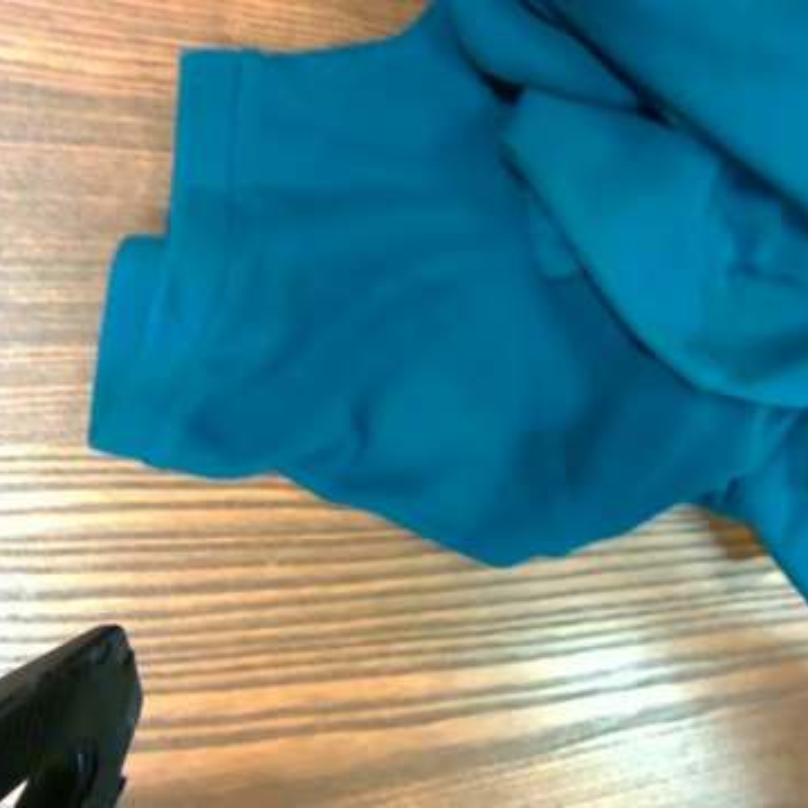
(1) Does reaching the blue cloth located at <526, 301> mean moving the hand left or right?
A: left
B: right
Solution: B
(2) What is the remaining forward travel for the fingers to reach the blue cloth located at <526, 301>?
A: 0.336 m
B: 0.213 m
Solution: B
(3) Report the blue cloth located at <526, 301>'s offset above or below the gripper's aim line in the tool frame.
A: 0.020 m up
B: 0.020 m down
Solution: B
